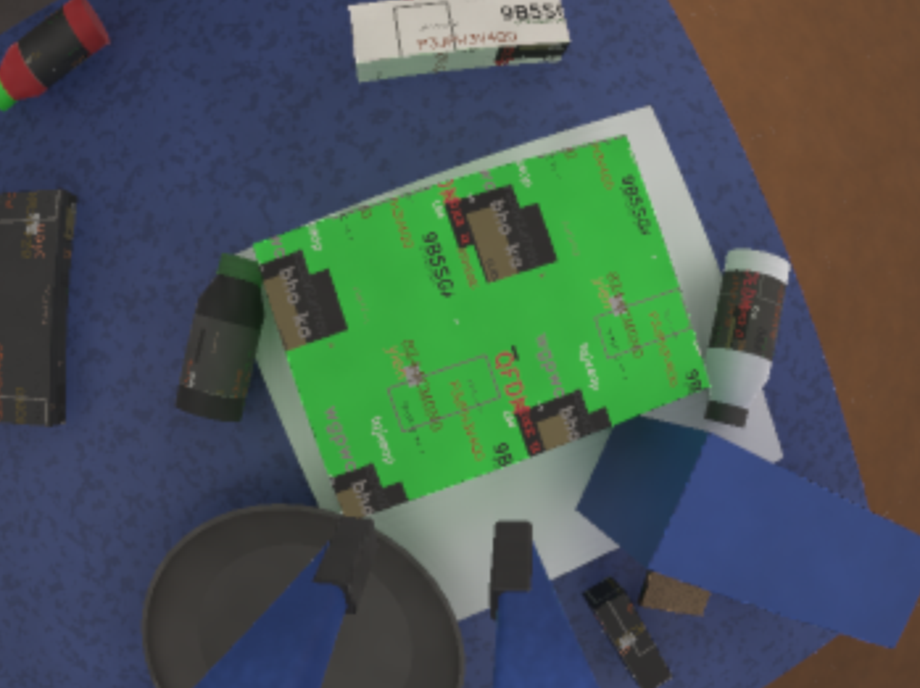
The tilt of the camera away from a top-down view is 6 degrees.
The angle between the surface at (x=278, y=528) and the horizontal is 33 degrees.
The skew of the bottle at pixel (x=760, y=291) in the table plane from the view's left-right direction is 75 degrees.
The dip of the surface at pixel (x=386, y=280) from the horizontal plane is 0 degrees.
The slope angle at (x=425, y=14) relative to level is 0 degrees.
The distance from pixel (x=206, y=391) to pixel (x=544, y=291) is 8 in.
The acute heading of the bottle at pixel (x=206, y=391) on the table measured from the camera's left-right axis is 76 degrees.
